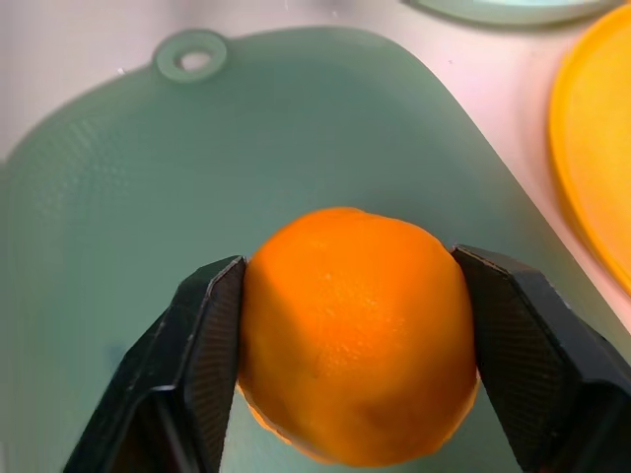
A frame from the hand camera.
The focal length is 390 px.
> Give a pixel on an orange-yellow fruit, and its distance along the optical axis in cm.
(357, 331), 7.3 cm
